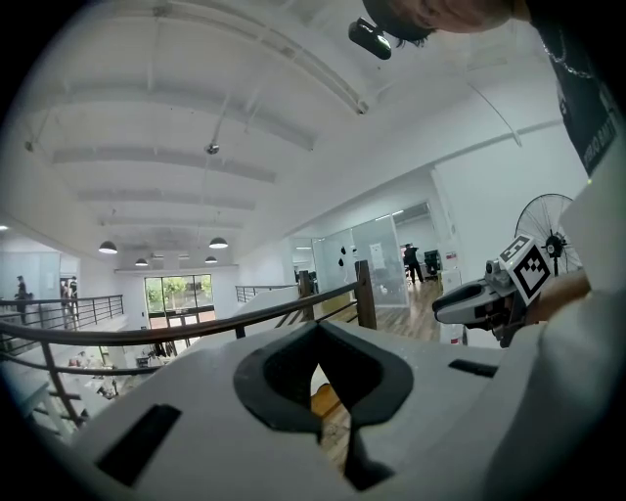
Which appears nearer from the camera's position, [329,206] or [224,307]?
[329,206]

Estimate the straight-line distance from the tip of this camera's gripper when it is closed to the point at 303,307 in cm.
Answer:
121.2

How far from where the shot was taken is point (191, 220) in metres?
4.426

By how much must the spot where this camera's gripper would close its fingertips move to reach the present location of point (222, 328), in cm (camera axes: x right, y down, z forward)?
(-58.8, 45.0, 67.0)

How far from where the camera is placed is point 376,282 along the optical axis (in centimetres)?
397.9

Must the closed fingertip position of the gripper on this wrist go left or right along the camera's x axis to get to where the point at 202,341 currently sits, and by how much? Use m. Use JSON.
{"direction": "left", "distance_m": 1.573}

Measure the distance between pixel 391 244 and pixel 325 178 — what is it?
8.065 ft

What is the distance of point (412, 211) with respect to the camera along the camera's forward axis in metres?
5.289

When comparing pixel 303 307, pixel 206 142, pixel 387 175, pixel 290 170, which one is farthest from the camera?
pixel 290 170

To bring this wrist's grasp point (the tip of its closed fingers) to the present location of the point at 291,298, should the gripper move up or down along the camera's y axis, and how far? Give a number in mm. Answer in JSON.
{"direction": "down", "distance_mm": 993}

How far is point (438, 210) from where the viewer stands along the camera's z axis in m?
2.704

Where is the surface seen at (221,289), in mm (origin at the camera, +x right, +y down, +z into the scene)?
(-4457, 1939, 6293)

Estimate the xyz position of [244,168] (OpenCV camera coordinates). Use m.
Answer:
(-1.735, -1.982, 3.187)

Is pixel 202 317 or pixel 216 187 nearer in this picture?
pixel 216 187

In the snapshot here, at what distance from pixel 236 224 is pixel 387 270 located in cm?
581.2

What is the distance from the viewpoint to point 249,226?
5156 millimetres

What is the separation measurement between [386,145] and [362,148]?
39.8 centimetres

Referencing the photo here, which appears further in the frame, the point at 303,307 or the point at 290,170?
the point at 290,170

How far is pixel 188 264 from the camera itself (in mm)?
5359

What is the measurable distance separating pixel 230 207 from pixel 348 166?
12.988 feet

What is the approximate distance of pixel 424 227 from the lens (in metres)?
5.393

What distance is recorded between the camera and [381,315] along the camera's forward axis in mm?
3190

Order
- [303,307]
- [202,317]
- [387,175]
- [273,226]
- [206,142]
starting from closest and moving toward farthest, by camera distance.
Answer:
1. [303,307]
2. [387,175]
3. [206,142]
4. [273,226]
5. [202,317]

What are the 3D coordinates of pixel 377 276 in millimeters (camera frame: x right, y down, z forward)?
(1770, 779, 3948)

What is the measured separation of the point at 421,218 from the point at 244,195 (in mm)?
6886

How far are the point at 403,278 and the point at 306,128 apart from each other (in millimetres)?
4018

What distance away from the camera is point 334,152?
2.330 metres
